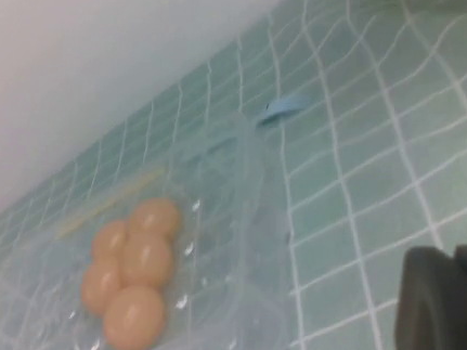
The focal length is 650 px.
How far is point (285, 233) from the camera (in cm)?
45.3
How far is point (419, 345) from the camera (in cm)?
10.5
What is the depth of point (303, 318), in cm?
39.5
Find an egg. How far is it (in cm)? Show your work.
Location: (134, 316)
Edges: (103, 320), (165, 320)
Span in pixels = 165 - 103 = 62 px
Actual span ~ 4.6 cm
Distance from the camera = focal length * actual span / span in pixels = 650 * 4.6 / 62 = 48.2 cm
